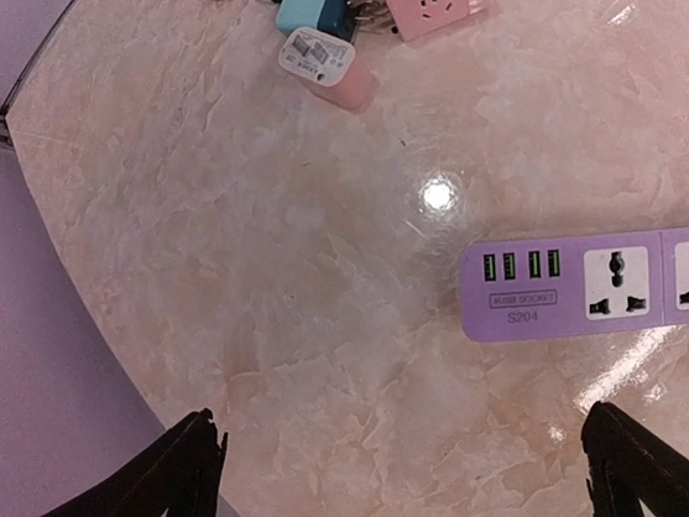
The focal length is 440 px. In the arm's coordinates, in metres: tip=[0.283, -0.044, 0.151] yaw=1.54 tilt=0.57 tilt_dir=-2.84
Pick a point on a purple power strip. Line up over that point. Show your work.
Purple power strip: pixel (521, 307)
Spot straight below the gripper: (453, 332)
Gap right in the image ≈ 0.036 m
Gap up in the image ≈ 0.016 m
Image right, in the arm's axes = (cos(yaw), sin(yaw)) = (cos(1.54), sin(1.54)) = (0.031, 1.000)
Image up, in the arm's axes = (-sin(yaw), cos(yaw)) = (-1.000, 0.031)
Move = gap right × image right + gap up × image up = 0.036 × (0.031, 1.000) + 0.016 × (-1.000, 0.031) = (-0.015, 0.036) m
Goal = tip + move = (0.283, -0.044) + (-0.015, 0.036) = (0.268, -0.008) m
Distance to move = √((-0.015)² + 0.036²) = 0.039 m
Lined up before moving (within 0.02 m)? 0.039 ≥ 0.02, so no
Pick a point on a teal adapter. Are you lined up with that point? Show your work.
Teal adapter: pixel (314, 3)
Spot straight below the gripper: (453, 332)
Gap right in the image ≈ -0.071 m
Gap up in the image ≈ 0.192 m
Image right, in the arm's axes = (cos(yaw), sin(yaw)) = (cos(1.54), sin(1.54)) = (0.031, 1.000)
Image up, in the arm's axes = (-sin(yaw), cos(yaw)) = (-1.000, 0.031)
Move = gap right × image right + gap up × image up = -0.071 × (0.031, 1.000) + 0.192 × (-1.000, 0.031) = (-0.194, -0.065) m
Goal = tip + move = (0.283, -0.044) + (-0.194, -0.065) = (0.089, -0.109) m
Distance to move = √((-0.194)² + (-0.065)²) = 0.205 m
Lined up (within 0.02 m)? 0.205 ≥ 0.02, so no
